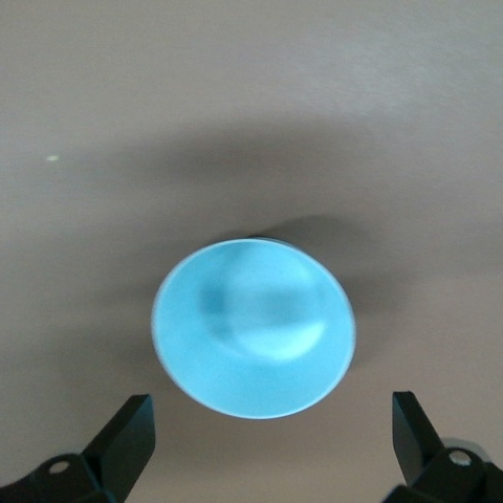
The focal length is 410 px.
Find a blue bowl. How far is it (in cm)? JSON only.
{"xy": [254, 327], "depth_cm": 29.2}
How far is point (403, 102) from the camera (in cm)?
24.6
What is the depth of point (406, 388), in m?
0.303
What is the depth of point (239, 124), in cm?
25.3
